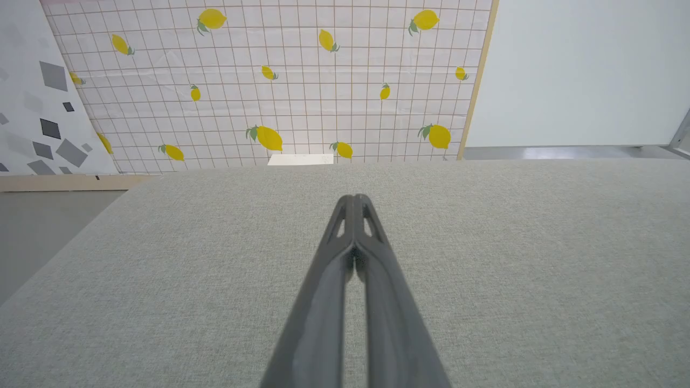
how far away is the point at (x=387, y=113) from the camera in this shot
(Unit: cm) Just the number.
85
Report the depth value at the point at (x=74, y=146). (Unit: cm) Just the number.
83
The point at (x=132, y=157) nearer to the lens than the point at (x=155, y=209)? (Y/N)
N.
